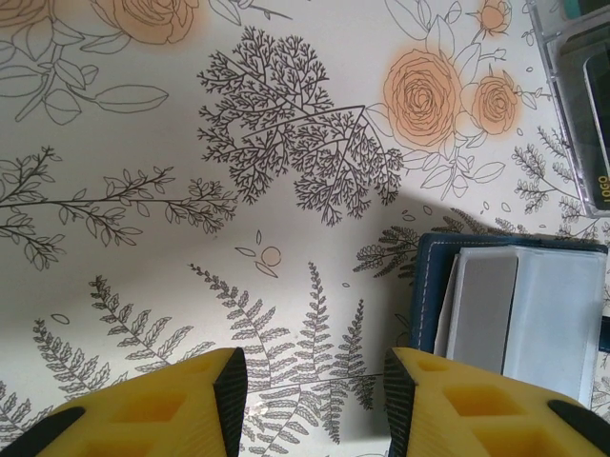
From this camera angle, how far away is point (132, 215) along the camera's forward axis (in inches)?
4.58

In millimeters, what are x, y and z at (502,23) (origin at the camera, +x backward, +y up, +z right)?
(-167, 94, 88)

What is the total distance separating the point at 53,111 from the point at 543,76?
20.7 centimetres

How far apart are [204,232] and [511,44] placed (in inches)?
6.38

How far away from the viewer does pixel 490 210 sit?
0.575 feet

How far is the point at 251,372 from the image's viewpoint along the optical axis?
0.14m

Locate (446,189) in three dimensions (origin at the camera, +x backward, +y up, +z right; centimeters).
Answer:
(-16.4, 1.7, 6.1)

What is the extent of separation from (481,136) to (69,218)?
0.546 ft

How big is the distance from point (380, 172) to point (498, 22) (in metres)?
0.09

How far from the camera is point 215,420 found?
69mm

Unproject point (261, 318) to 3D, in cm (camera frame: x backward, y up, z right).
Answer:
(-13.6, -3.3, -1.7)

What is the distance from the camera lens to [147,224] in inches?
4.65

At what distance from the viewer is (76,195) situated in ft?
0.36

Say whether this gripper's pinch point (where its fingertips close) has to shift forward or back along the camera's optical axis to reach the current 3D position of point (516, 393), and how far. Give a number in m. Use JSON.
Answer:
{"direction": "back", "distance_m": 0.028}

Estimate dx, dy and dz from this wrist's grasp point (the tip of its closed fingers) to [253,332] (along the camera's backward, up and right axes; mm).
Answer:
(-42, -4, -22)

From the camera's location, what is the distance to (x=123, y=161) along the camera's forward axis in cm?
11.4

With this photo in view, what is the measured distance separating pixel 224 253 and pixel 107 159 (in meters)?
0.05

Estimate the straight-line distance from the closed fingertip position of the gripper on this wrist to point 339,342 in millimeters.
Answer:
59

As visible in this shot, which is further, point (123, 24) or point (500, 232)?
point (500, 232)

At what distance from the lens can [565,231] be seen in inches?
7.80

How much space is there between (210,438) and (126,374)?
0.07 metres

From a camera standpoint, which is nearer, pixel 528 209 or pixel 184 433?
pixel 184 433

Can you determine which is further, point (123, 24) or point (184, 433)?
point (123, 24)

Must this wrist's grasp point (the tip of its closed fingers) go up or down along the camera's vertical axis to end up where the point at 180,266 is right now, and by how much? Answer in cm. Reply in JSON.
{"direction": "up", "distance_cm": 2.2}

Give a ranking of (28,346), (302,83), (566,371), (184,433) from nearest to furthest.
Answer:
(184,433)
(28,346)
(302,83)
(566,371)

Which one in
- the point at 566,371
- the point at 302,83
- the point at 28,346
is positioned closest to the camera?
the point at 28,346

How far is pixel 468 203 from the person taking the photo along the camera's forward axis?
16.9cm
